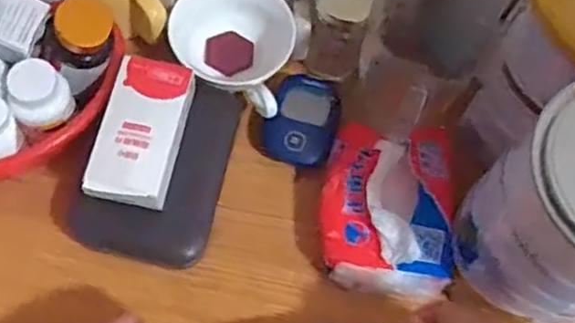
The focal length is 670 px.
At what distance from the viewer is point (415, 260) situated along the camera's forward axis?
49.4 cm

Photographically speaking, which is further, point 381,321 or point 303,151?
point 303,151

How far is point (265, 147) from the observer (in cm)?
55.6

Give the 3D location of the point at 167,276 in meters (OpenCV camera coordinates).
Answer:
(-0.096, 0.092, 0.530)

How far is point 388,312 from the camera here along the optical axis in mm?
497

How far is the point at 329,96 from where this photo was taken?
1.859 ft

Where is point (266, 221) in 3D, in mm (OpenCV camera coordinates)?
(-17, 49, 541)

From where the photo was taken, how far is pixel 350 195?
51.9 cm

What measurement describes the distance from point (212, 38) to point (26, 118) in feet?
0.578

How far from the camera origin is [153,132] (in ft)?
1.566

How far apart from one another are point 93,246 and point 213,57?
192 mm

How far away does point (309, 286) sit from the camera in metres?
0.521

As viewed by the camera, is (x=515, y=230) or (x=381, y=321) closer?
(x=515, y=230)

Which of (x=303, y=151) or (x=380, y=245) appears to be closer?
(x=380, y=245)

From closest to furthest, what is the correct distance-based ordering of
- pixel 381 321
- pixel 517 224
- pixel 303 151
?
1. pixel 517 224
2. pixel 381 321
3. pixel 303 151

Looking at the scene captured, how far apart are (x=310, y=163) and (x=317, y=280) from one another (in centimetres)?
9.8

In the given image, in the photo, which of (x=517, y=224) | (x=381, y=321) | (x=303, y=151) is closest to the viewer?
(x=517, y=224)

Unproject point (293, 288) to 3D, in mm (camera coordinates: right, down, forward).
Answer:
(5, 100, 525)

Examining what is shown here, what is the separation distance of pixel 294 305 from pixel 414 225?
11.2cm

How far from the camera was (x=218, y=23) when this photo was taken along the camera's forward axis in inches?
22.65

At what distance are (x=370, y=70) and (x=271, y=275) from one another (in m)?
0.183

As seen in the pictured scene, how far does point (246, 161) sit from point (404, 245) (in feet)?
0.483

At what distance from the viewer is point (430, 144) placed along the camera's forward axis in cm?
54.2
